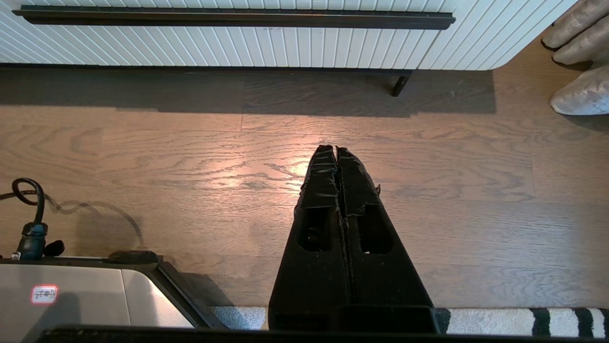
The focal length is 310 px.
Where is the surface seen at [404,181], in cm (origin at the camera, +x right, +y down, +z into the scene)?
(20.5, 1.7, 63.5)

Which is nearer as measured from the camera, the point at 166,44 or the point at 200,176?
the point at 166,44

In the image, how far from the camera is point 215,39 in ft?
1.605

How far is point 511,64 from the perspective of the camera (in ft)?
2.234

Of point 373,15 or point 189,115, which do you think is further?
point 189,115

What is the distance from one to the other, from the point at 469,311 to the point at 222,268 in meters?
0.482

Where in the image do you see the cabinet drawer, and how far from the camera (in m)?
[285, 45], 0.503 m

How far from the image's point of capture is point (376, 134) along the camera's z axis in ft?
2.162

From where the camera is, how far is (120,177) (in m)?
0.656

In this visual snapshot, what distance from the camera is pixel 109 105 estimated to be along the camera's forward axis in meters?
0.689

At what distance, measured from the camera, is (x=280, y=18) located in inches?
16.67

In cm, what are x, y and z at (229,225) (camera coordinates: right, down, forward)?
(-15.7, 10.8, 63.1)

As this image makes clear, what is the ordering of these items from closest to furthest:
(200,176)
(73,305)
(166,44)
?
1. (73,305)
2. (166,44)
3. (200,176)

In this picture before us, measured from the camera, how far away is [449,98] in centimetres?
67.0

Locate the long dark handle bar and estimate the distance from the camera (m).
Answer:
(232,18), 0.426 m

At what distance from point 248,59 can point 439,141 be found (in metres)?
0.423

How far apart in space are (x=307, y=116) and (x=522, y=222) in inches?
19.35

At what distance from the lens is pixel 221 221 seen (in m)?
0.633

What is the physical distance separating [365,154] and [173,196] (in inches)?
16.39
